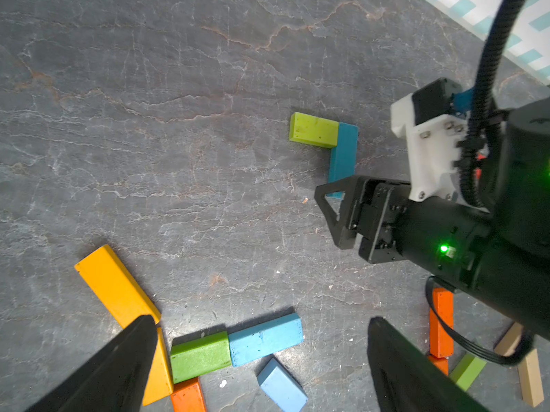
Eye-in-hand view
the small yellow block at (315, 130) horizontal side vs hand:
Right.
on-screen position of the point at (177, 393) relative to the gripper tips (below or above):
Below.
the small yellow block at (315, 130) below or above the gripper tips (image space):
Above.
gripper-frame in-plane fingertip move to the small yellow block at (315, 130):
7 centimetres to the right and 3 centimetres up.
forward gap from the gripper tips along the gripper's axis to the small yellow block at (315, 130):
22 centimetres.
